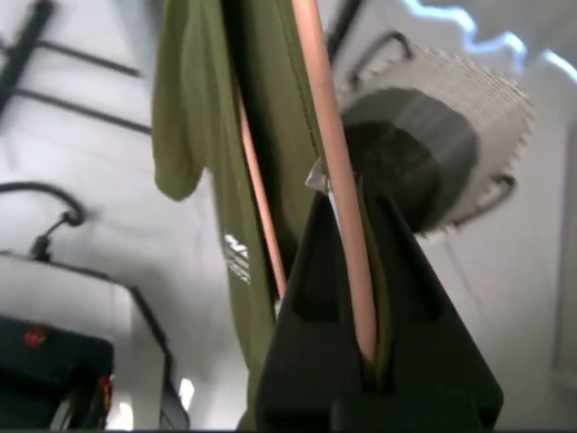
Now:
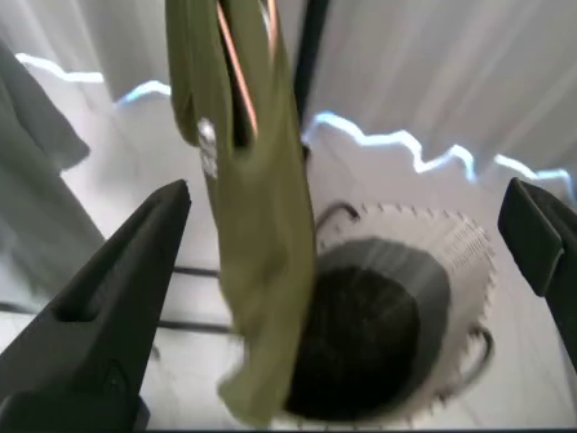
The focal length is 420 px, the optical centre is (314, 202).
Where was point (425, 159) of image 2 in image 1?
[476, 41]
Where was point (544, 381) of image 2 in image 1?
[536, 267]
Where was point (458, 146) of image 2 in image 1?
[511, 34]
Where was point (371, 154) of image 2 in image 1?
[422, 24]
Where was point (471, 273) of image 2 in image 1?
[504, 136]
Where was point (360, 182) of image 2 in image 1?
hidden
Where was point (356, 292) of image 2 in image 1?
[383, 151]
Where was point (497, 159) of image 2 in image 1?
[547, 55]
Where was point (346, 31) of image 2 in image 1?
out of view
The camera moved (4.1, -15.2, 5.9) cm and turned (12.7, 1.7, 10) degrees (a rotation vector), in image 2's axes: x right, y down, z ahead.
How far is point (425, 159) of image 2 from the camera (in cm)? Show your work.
In image 1: (476, 41)
Lens distortion: small
Corrected for the turn = (476, 41) rotated by (-12.7, -1.7, -10) degrees = (432, 119)
Shift in y = 119 - 159 = -40 px
Pixels from centre = 119 - 202 = -83 px
Depth = (focal length × move down - pixels from centre × move ahead) / shift = (420 × (-15.2) - (-83) × 5.9) / (-40) = (-6384 - (-489.7)) / (-40) = -5894.3 / (-40) = 147.4 cm
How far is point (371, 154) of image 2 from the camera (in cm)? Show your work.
In image 1: (422, 24)
Lens distortion: small
Corrected for the turn = (422, 24) rotated by (-12.7, -1.7, -10) degrees = (380, 113)
Shift in y = 113 - 154 = -41 px
Pixels from centre = 113 - 202 = -89 px
Depth = (focal length × move down - pixels from centre × move ahead) / shift = (420 × (-15.2) - (-89) × 5.9) / (-41) = (-6384 - (-525.1)) / (-41) = -5858.9 / (-41) = 142.9 cm
